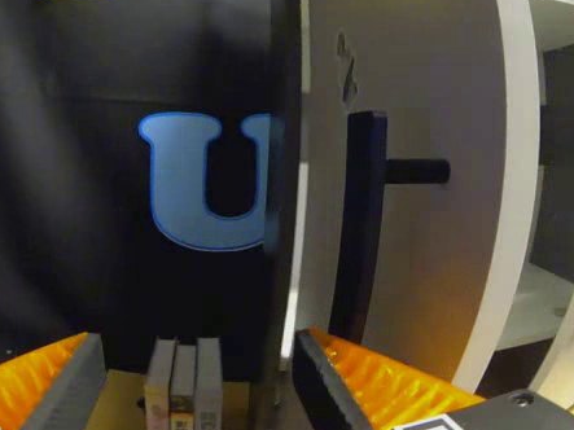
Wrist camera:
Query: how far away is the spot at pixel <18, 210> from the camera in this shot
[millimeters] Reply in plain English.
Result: The distance from the camera to the spot at pixel <18, 210> is 697 millimetres.
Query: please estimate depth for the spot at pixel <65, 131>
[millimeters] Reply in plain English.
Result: The distance between the lens and the spot at pixel <65, 131> is 709 millimetres.
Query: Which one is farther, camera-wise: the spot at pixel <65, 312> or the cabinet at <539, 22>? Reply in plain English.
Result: When the spot at pixel <65, 312> and the cabinet at <539, 22> are compared by camera distance, the farther is the spot at pixel <65, 312>.
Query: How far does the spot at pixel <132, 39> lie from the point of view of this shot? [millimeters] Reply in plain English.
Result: The camera depth at the spot at pixel <132, 39> is 724 millimetres.
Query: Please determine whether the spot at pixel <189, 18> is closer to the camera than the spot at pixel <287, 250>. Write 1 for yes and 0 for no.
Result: 0
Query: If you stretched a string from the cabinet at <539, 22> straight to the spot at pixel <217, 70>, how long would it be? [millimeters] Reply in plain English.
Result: The 3D distance between the cabinet at <539, 22> and the spot at pixel <217, 70> comes to 611 millimetres.
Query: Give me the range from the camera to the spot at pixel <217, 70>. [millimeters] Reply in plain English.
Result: The range from the camera to the spot at pixel <217, 70> is 771 millimetres.
